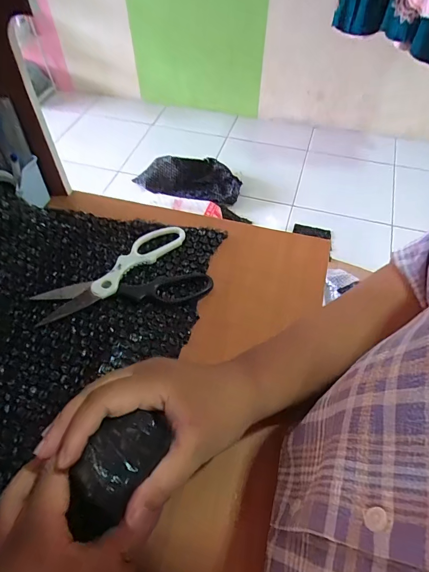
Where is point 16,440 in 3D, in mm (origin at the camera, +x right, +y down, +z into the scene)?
(-177, 138, 327)

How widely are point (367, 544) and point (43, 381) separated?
305 mm

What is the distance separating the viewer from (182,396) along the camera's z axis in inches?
10.20

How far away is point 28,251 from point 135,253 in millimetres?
134

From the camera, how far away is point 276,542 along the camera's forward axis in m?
0.25

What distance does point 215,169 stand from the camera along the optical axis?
156.8 centimetres

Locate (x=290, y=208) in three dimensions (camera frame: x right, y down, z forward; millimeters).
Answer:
(315, -323, 1525)

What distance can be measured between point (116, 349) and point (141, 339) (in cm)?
2.7

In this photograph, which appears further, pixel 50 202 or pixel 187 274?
pixel 50 202

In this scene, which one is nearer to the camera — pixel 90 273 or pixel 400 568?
pixel 400 568

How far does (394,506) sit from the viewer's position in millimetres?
172

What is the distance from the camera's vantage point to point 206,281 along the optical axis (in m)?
0.43

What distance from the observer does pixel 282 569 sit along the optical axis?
233 mm

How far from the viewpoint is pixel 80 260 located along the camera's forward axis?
44.7 centimetres

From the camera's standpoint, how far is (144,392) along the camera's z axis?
25.0cm

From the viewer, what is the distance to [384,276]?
33.2cm

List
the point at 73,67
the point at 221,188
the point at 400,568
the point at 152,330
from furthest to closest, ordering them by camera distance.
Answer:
1. the point at 73,67
2. the point at 221,188
3. the point at 152,330
4. the point at 400,568

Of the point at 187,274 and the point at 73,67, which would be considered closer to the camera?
the point at 187,274

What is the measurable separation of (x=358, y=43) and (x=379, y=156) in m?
0.48

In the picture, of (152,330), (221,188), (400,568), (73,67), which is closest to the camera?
(400,568)

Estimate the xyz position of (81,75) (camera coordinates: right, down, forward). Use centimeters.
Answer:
(-70.5, -111.7, 194.0)

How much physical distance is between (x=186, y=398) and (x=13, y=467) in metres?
0.18
